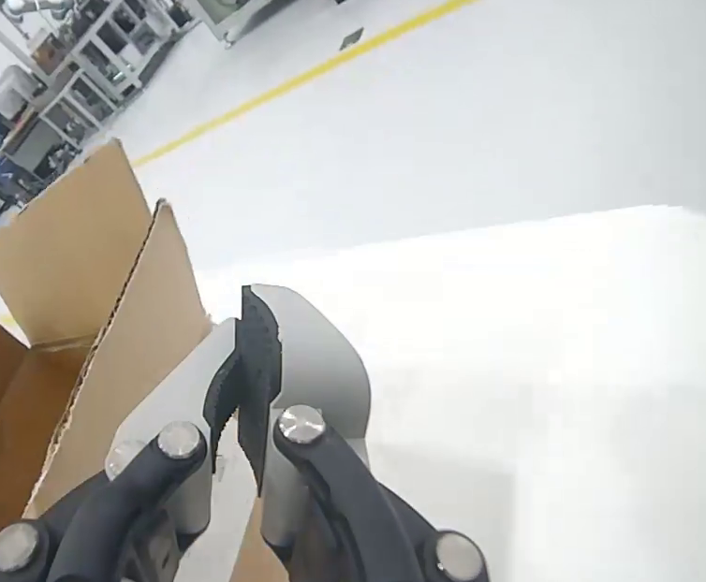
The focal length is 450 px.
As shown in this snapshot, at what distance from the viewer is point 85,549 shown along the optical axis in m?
0.055

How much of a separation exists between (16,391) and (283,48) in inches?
112.69

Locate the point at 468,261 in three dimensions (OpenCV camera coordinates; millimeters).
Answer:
(94, -24, 406)

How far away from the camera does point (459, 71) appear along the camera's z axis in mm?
1682

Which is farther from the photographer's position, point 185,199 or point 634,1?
point 185,199

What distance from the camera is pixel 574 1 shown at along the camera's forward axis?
157.7 cm

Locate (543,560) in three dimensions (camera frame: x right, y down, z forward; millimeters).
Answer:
(106, 150, 259)

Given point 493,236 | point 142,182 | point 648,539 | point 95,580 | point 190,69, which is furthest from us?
point 190,69

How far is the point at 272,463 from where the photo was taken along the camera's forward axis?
82 millimetres

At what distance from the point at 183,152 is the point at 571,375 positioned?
2.898 meters

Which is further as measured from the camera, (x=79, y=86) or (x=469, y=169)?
(x=79, y=86)

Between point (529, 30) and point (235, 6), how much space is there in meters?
2.529

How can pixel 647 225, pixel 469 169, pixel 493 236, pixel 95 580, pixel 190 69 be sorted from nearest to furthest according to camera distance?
pixel 95 580
pixel 647 225
pixel 493 236
pixel 469 169
pixel 190 69

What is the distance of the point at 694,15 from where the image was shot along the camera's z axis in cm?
129.5

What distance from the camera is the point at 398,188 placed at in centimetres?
149.5

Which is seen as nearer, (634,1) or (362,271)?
(362,271)

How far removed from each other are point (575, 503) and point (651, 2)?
5.304 ft

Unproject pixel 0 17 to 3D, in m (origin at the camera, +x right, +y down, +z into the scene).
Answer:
(-3.693, -2.980, 4.141)

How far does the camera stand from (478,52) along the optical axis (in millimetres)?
1679

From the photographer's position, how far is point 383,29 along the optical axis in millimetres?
2191

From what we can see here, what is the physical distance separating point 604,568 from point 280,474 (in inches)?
9.61

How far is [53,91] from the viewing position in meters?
4.138

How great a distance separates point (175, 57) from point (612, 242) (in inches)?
197.62
